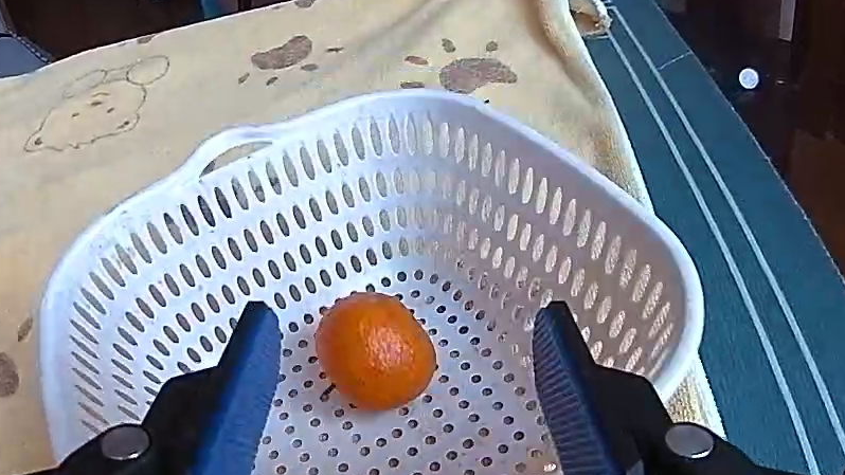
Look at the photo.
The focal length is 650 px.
- Could you tell me the width of the orange at [376, 349]? [inches] Leave out the unit.
= 1.4
- Depth of the basket at [155, 266] from the viewer? [inches] Leave out the unit.
= 8.6
- Give me the depth of the orange at [376, 349]. [inches] Leave out the unit.
= 8.0
